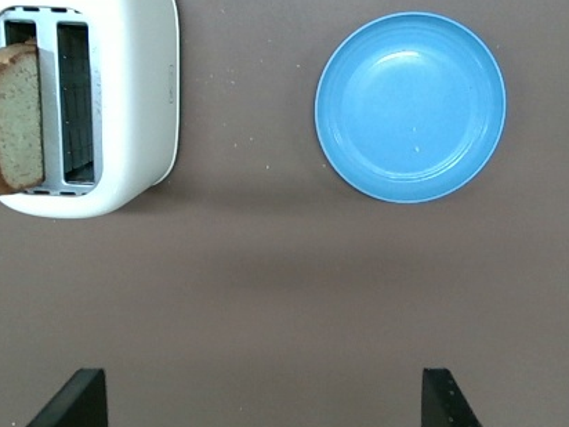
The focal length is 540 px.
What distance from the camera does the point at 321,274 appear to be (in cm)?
62.9

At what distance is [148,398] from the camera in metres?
0.688

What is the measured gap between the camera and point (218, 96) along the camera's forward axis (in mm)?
578

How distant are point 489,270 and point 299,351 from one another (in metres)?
0.245

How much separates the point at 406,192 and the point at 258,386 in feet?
0.989

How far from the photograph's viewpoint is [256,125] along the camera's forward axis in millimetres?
585

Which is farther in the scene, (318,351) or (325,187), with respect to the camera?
(318,351)

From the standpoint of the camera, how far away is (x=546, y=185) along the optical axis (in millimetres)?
586

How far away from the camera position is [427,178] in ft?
1.901

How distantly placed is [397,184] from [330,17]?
0.192m

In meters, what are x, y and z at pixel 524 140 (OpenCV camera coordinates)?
(0.263, -0.080, 0.574)

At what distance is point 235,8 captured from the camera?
552 millimetres

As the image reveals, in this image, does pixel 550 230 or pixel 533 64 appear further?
pixel 550 230

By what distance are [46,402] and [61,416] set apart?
65.1cm

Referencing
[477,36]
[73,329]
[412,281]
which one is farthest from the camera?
[73,329]

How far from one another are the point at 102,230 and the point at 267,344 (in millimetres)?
237

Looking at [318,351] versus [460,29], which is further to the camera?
[318,351]

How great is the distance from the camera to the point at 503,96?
1.758 ft

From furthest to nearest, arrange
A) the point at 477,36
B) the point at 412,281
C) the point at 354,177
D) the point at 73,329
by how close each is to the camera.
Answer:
the point at 73,329 > the point at 412,281 > the point at 354,177 > the point at 477,36

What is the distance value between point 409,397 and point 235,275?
26.2 cm

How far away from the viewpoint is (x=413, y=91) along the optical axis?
0.559 m

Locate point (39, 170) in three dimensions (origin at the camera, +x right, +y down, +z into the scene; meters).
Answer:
(-0.199, -0.035, 0.439)

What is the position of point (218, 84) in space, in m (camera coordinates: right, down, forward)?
(-0.071, -0.140, 0.575)
